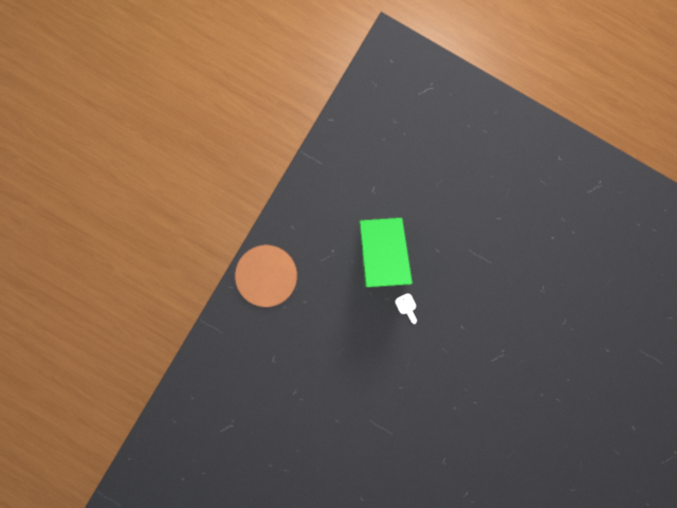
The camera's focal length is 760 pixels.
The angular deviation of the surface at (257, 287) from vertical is 90 deg.
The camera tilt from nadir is 3 deg.
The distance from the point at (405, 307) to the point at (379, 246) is 10cm.
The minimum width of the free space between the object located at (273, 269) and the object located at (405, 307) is 15cm.
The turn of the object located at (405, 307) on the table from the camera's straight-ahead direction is 25 deg.
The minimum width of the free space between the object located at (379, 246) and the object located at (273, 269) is 10cm.
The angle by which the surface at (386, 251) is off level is 40 deg.
